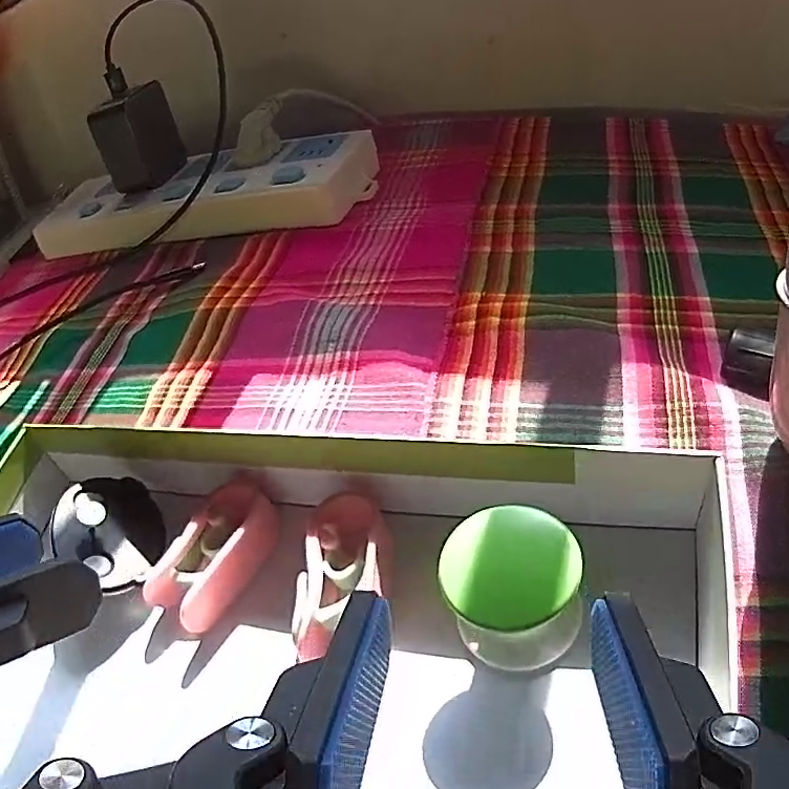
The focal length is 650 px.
> Sorting by position in the frame with the lowest in the image listed first, which of the white power strip or the black key fob comes first?
the black key fob
> Scanning the photo from right to left, which object comes up first: the black key fob or the green-capped jar?
the green-capped jar
> Which statement about distance from the camera is false: the white power strip is nearer or the black key fob is nearer?
the white power strip is nearer
> Suppose a straight sweep across the picture passes the green-capped jar and then the white power strip. Does it end on the right or left side?
left
> If you slide a sheet of paper down over the printed photo from its top edge, which of the black key fob or the white power strip gets hidden first?
the white power strip
